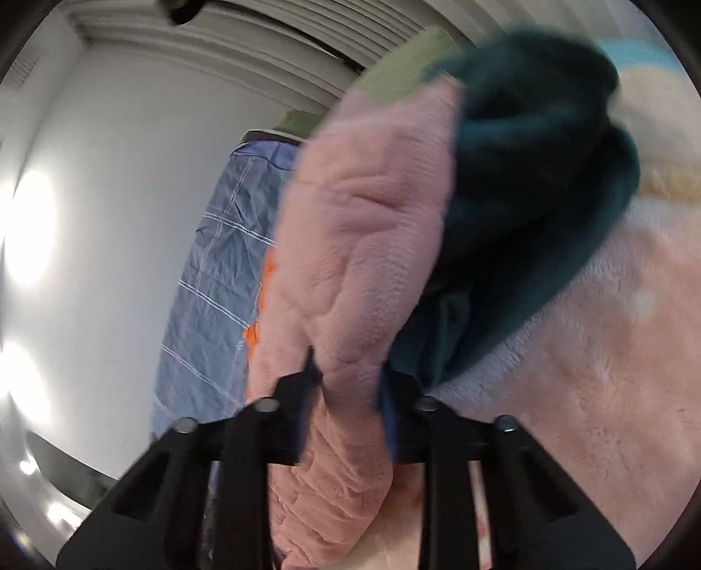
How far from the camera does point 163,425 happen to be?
93.0 centimetres

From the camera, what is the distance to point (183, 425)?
0.064 m

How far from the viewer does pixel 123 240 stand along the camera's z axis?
3.013 feet

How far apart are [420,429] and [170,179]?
4.341 feet

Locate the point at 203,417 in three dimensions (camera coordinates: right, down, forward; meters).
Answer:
(-0.595, 0.545, 0.902)

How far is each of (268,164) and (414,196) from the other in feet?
3.156

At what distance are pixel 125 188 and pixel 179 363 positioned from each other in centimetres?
85.5

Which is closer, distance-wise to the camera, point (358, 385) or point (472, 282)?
point (358, 385)

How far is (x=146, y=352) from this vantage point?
1.004 meters

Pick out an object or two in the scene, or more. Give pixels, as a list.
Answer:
- dark teal garment (535, 176)

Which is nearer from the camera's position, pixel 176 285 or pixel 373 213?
pixel 373 213

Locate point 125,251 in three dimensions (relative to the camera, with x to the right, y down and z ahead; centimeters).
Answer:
(-102.6, -15.8, 92.9)

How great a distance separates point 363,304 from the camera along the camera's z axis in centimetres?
8.9

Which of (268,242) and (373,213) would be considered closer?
(373,213)

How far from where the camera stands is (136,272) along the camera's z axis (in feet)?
3.152

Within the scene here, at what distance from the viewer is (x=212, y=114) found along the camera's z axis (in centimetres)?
97.8

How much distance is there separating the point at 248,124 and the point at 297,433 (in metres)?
1.351

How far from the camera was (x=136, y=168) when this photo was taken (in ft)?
2.906
